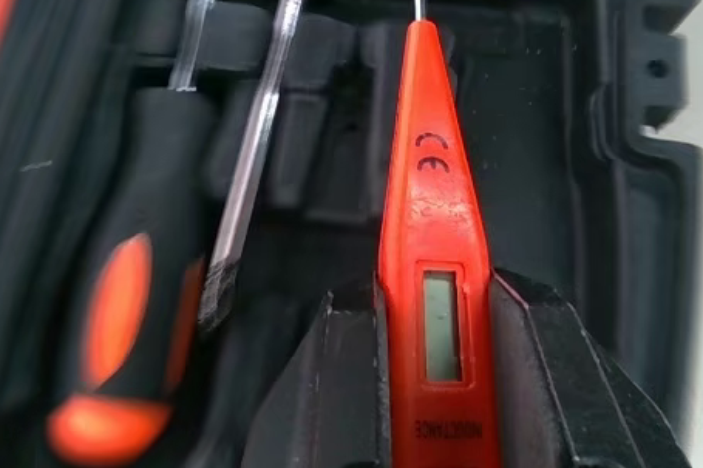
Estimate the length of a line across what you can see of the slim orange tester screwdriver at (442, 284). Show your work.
Real size ≈ 1.6 cm
Endpoints: (381, 287), (489, 283)
Size in the image = √((489 − 381)² + (287 − 283)²) = 108 px
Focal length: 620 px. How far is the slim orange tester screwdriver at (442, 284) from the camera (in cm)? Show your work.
Distance = focal length × real size / size in the image = 620 × 1.6 / 108 = 9.2 cm
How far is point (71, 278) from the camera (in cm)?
13.5
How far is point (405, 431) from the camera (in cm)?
8.1
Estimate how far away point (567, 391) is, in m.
0.066
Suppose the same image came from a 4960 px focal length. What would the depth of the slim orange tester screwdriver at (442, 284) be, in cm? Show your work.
Distance = focal length × real size / size in the image = 4960 × 1.6 / 108 = 73.5 cm
